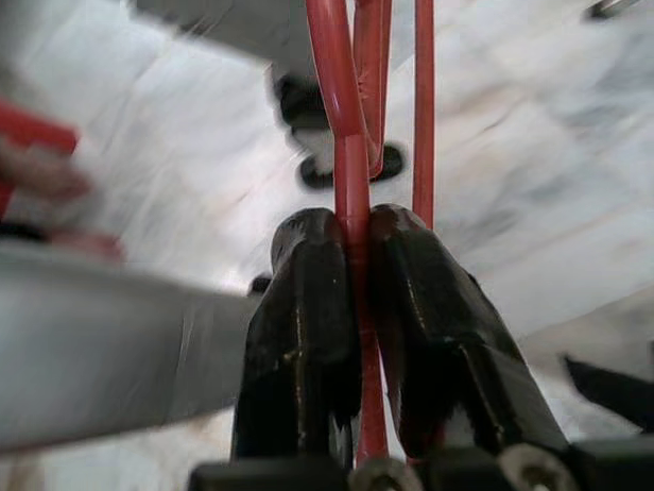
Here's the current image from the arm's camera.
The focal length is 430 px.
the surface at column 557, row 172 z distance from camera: 70.6 cm
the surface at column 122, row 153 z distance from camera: 93.4 cm
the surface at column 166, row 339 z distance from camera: 21.6 cm
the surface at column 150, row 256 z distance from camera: 87.2 cm
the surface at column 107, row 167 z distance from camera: 93.5 cm
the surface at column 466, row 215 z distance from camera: 72.7 cm
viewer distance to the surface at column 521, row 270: 69.4 cm
